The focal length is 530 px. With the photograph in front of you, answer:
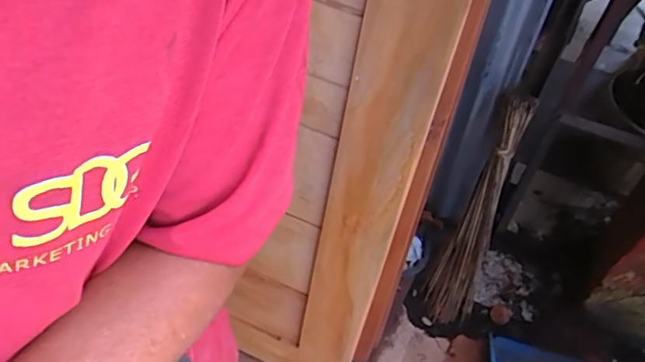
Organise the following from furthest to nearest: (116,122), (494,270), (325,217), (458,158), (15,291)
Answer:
(494,270) > (458,158) > (325,217) > (15,291) > (116,122)

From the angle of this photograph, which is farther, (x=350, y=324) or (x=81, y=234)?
(x=350, y=324)

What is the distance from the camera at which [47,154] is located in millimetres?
198

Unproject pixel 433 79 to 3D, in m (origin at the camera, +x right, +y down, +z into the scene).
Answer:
(0.147, -0.134, 0.702)

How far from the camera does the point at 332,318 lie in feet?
3.559

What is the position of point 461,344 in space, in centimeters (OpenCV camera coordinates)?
(36.9, 43.3, 140.3)

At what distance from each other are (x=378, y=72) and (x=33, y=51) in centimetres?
57.6

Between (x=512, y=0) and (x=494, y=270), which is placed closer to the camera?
(x=512, y=0)

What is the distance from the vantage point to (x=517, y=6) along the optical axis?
1026 millimetres

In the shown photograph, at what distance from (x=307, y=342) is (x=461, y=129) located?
0.630 meters

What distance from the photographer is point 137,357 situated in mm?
287

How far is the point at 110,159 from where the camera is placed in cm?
22.3

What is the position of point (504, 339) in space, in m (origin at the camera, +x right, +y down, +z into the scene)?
(0.482, 0.418, 1.400)

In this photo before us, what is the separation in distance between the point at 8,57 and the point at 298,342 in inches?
43.90

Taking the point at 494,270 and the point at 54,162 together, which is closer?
the point at 54,162

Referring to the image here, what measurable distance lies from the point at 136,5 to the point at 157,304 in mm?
173

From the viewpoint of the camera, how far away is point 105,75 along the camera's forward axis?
0.200 m

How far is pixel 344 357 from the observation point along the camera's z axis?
1172mm

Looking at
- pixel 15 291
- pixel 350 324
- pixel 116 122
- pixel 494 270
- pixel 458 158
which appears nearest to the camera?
pixel 116 122

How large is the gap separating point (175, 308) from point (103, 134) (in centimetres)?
12.9

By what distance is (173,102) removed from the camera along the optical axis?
233 millimetres

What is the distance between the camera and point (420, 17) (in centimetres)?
65.8

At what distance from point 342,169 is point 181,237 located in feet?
1.856
